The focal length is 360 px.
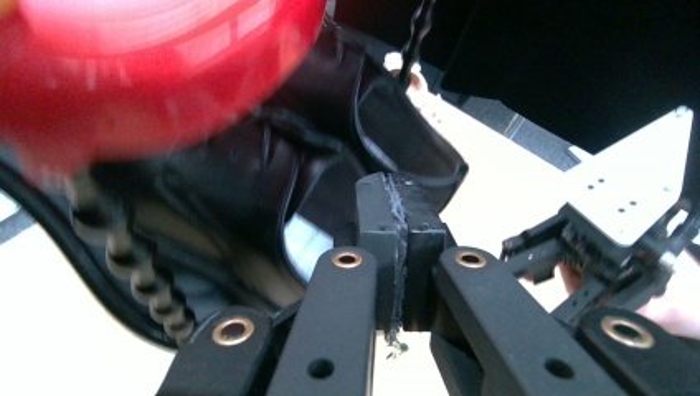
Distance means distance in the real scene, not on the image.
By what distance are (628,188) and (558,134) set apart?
1212 mm

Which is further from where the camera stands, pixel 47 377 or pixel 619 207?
pixel 47 377

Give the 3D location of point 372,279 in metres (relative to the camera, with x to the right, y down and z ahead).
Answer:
(0.004, 0.015, 0.068)

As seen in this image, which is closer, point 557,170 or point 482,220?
point 482,220

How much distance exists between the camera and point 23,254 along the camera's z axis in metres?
0.341

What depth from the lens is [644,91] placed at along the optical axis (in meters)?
1.007

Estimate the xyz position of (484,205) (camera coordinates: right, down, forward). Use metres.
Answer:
(0.181, 0.010, 0.482)

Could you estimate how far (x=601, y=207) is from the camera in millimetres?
203

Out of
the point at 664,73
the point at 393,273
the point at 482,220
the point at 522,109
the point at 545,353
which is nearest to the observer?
the point at 545,353

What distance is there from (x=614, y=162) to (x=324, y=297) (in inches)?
8.73

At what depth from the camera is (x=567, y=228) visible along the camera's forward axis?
248 mm

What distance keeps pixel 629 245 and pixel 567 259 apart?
67 mm

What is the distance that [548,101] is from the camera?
1176 mm

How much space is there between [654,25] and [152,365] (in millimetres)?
1267

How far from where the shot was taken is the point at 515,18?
1.041m

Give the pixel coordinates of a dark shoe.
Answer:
(273, 174)

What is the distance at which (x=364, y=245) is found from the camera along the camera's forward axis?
0.265 feet

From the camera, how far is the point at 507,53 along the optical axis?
1.129 m
